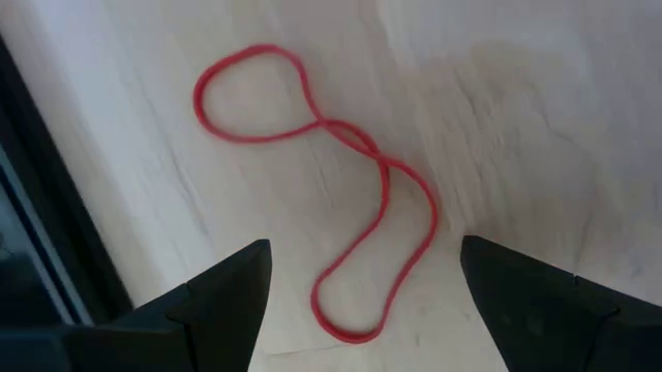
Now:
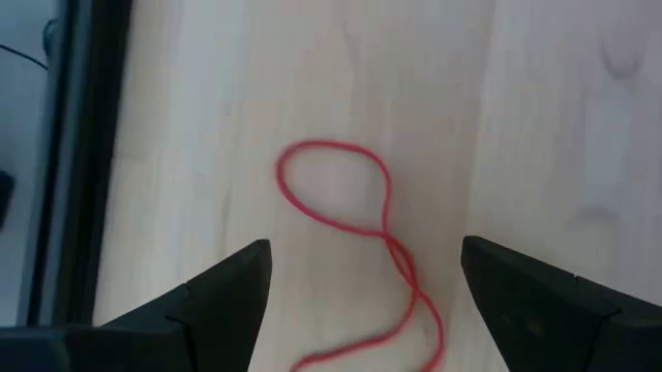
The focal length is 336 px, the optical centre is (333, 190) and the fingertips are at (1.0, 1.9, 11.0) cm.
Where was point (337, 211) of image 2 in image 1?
[271, 127]
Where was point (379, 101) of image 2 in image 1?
out of view
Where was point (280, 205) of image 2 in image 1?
[220, 149]
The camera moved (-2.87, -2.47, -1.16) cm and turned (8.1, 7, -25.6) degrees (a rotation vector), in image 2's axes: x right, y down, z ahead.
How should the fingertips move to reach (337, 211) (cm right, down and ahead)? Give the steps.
In image 1: (271, 127)
Lens distortion: small
With the camera's turn undone = (271, 127) rotated by (-8.1, -7, 25.6) degrees = (254, 143)
Shift in x = 254 - 337 = -83 px
Pixels from centre = 254 - 333 = -79 px
Depth = (focal length * move right - pixels from centre * move ahead) / shift = (336 * (-2.87) - (-79) * (-1.16)) / (-83) = (-964.32 - 91.64) / (-83) = -1055.96 / (-83) = 12.7 cm
Right of the camera = (x - centre x) * depth / focal length = (337 - 333) * 12.7 / 336 = 0.2 cm
Down from the camera = (y - centre y) * depth / focal length = (211 - 190) * 12.7 / 336 = 0.8 cm
Offset = (right, down, depth) - fingertips = (0.2, 0.8, 12.7) - (1.0, 1.9, 11.0) = (-0.8, -1.1, 1.7) cm
Would closing now pinch that exact spot? no
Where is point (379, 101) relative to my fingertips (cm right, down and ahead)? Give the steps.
In image 1: out of view, so can't triangulate
Estimated depth ~ 12.4 cm
Right of the camera = (x - centre x) * depth / focal length = (379 - 333) * 12.4 / 336 = 1.7 cm
Down from the camera = (y - centre y) * depth / focal length = (101 - 190) * 12.4 / 336 = -3.3 cm
Offset = (right, down, depth) - fingertips = (1.7, -3.3, 12.4) - (1.0, 1.9, 11.0) = (0.7, -5.2, 1.4) cm
Would closing now pinch that exact spot? no
